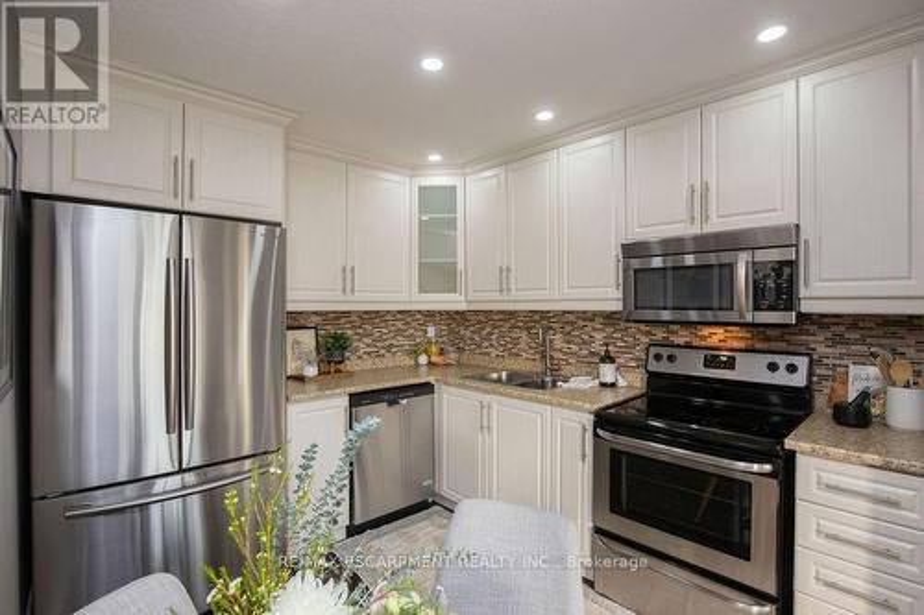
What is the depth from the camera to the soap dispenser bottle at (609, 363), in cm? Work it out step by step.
Edges: (608, 344), (607, 387)
Physical size parallel to the image plane ≈ 25.1 cm
Size in pixels = √((608 - 607)² + (387 - 344)²) = 43 px
Focal length ≈ 460 px
Distance = focal length · physical size / size in pixels = 460 · 25.1 / 43 = 268.5 cm
